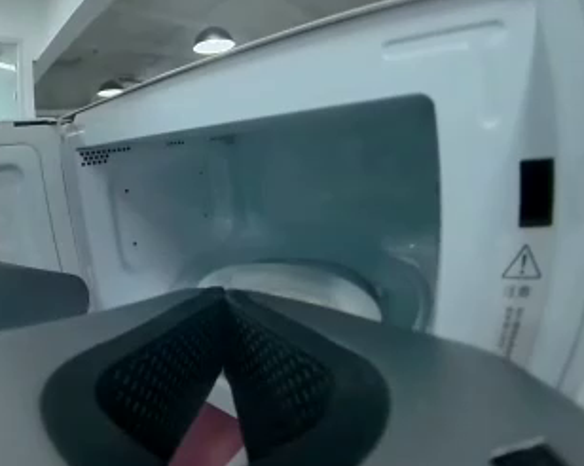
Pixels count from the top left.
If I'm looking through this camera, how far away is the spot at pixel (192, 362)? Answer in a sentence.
The spot at pixel (192, 362) is at a depth of 0.097 m.
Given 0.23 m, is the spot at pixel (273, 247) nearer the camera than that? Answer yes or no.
no
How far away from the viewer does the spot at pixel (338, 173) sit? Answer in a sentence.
The spot at pixel (338, 173) is at a depth of 0.376 m.
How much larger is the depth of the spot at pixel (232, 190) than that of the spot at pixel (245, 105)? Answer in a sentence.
Relative to the spot at pixel (245, 105), the spot at pixel (232, 190) is further back by 0.323 m.
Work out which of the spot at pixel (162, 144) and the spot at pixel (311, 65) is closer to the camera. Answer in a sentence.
Looking at the spot at pixel (162, 144) and the spot at pixel (311, 65), what sits nearer the lens is the spot at pixel (311, 65).
